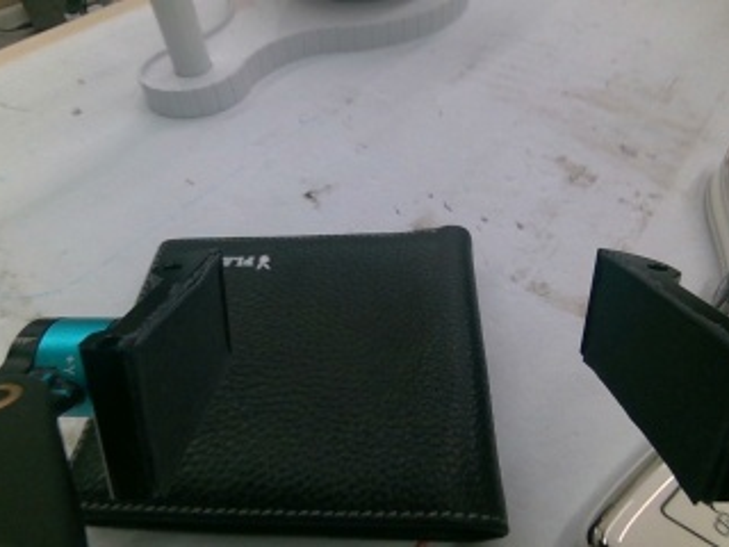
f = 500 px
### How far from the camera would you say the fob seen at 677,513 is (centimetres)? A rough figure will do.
~12 cm

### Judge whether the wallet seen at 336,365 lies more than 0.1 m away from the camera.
yes

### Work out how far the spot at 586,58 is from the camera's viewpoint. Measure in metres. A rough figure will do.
~0.28 m

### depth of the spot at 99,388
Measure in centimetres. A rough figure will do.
~7 cm

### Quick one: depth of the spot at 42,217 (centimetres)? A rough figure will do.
~22 cm

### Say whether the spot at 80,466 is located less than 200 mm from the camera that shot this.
yes

